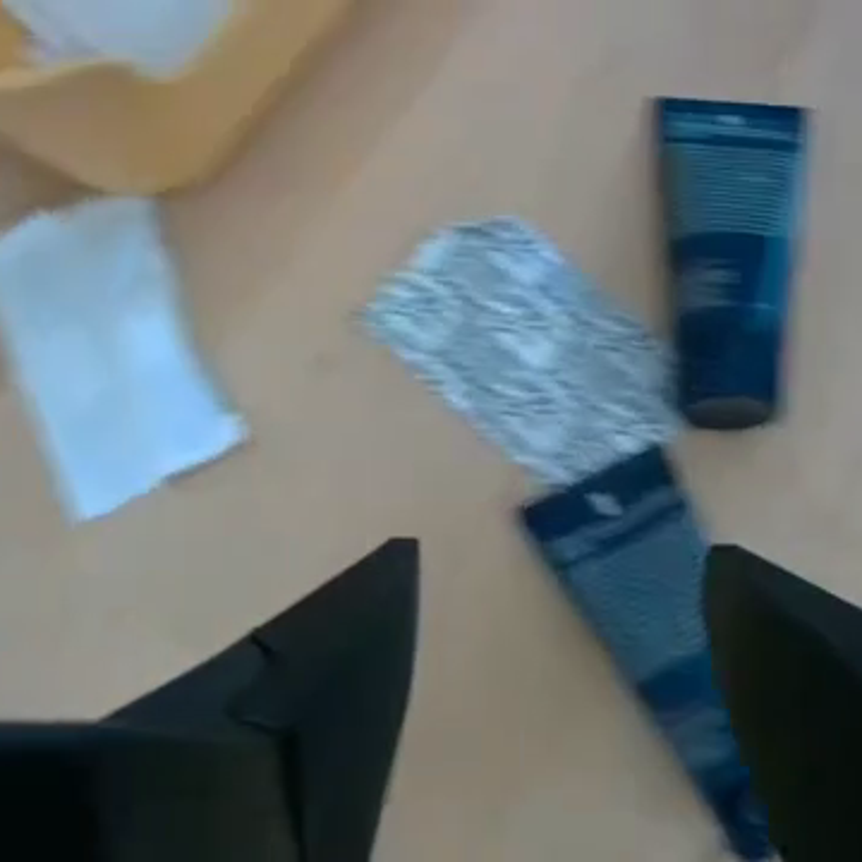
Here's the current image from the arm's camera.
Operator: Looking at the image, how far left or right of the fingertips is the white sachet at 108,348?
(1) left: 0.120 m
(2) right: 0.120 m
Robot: 1
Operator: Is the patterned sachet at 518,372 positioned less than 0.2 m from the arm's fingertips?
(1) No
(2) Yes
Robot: 2
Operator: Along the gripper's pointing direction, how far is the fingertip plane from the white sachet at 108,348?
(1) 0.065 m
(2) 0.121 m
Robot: 2
